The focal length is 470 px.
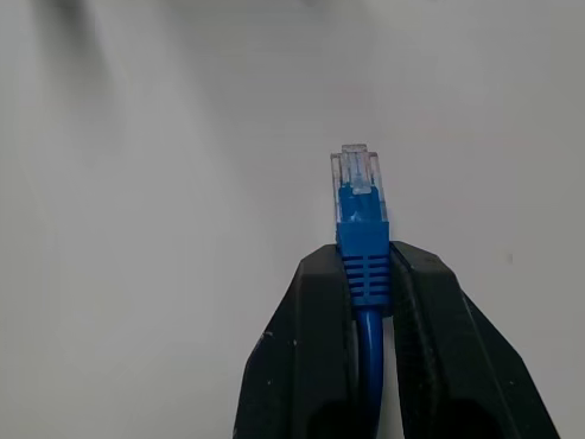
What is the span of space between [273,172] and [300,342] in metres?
0.067

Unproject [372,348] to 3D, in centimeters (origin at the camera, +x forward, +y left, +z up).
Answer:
(8.7, -1.5, -2.4)

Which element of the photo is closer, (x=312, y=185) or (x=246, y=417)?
(x=246, y=417)

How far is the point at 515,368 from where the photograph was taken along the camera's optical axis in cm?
6.4

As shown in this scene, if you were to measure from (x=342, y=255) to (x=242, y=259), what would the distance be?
0.030m

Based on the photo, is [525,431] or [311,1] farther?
[311,1]

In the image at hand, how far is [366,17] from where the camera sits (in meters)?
0.158

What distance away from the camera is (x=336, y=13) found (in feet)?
0.522

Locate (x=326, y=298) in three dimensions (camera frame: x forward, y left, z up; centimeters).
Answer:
(7.4, -0.6, -1.2)

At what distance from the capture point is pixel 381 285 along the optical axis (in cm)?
9.2

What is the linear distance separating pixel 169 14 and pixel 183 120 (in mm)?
46

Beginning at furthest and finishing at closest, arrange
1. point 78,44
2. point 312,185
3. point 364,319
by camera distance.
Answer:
point 78,44
point 312,185
point 364,319

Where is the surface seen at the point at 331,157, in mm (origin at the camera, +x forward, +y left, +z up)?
(126, -11, 17)

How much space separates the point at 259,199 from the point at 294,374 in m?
0.066

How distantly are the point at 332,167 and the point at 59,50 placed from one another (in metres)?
0.096

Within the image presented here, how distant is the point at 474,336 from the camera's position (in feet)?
0.217

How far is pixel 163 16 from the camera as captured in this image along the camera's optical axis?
156 mm

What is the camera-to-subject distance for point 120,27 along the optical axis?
0.501 ft

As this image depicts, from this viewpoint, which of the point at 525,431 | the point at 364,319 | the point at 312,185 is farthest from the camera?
the point at 312,185

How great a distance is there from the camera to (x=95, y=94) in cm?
14.0

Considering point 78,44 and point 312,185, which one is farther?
point 78,44

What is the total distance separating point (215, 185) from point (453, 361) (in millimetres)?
80

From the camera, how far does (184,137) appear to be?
13.3cm
